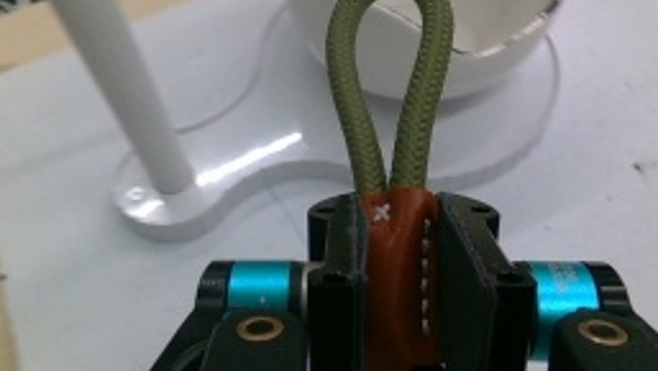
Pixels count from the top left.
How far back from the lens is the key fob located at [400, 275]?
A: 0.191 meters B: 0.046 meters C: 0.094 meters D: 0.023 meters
C
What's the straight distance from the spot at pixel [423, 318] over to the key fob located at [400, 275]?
0.009 meters
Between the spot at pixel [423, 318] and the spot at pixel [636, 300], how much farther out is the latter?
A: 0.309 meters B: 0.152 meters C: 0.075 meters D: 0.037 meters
B
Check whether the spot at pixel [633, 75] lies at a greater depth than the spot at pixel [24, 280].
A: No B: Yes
B
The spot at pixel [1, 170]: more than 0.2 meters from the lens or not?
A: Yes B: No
A
